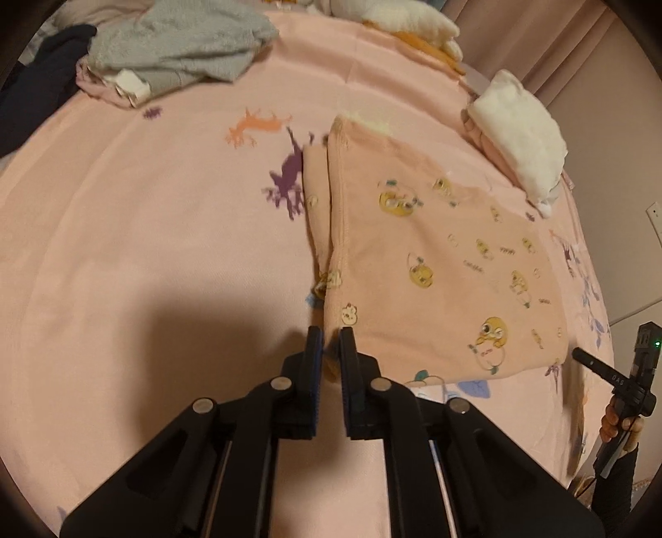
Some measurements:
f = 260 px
- Which is closer: the surface at column 320, row 325, the surface at column 267, row 404? Format: JSON
- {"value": "surface at column 267, row 404"}
- Which is closer: the surface at column 205, row 86, the surface at column 147, row 349? Format: JSON
- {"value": "surface at column 147, row 349"}
- please estimate depth for the surface at column 154, row 241
In cm, please. Format: JSON
- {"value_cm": 13.1}
- how far away is the surface at column 281, row 308 from the camera in this shot
In cm, please. Format: JSON
- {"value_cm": 14.5}
